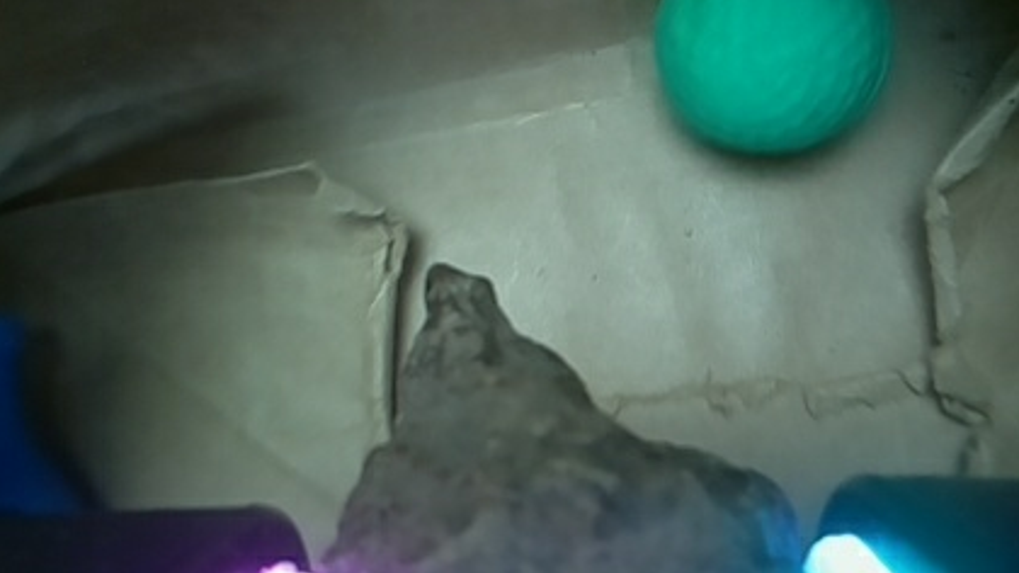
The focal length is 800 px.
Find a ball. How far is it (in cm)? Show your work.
Location: (775, 15)
Edges: (656, 35), (889, 35)
Apparent span = 889 - 656 = 233 px
True span ≈ 4.2 cm
Distance from the camera = focal length · true span / apparent span = 800 · 4.2 / 233 = 14.4 cm
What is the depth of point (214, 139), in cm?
16.5
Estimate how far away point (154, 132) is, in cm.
16.3
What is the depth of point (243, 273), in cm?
16.2
